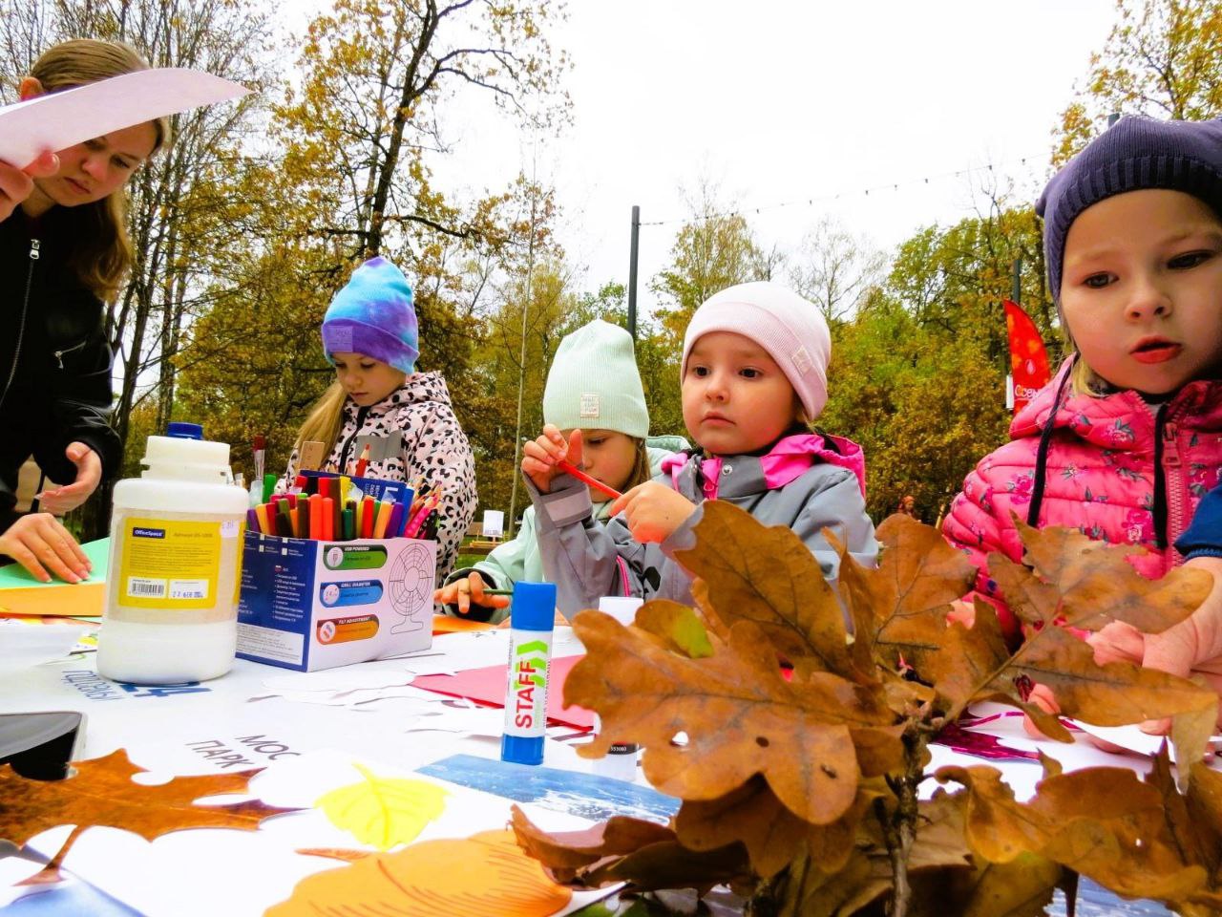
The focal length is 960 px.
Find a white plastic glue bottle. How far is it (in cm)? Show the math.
Location: (174, 565)
Endpoints: (159, 682), (191, 423)
Span in the image = √((191 - 159)² + (682 - 423)²) = 261 px
Real span ≈ 19.6 cm
Depth = focal length × real span / span in the image = 960 × 19.6 / 261 = 72.1 cm
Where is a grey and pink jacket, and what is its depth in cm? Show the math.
Location: (742, 481)
Endpoints: (541, 555), (864, 481)
Span in the image = √((864 - 541)² + (555 - 481)²) = 331 px
Real span ≈ 39.8 cm
Depth = focal length × real span / span in the image = 960 × 39.8 / 331 = 115.4 cm
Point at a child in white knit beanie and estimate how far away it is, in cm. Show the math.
Location: (729, 462)
Endpoints: (557, 582), (830, 354)
Span in the image = √((830 - 557)² + (582 - 354)²) = 356 px
Real span ≈ 42.9 cm
Depth = focal length × real span / span in the image = 960 × 42.9 / 356 = 115.7 cm
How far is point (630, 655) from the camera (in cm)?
33.0
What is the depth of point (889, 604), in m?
0.365
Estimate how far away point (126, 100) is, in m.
0.637
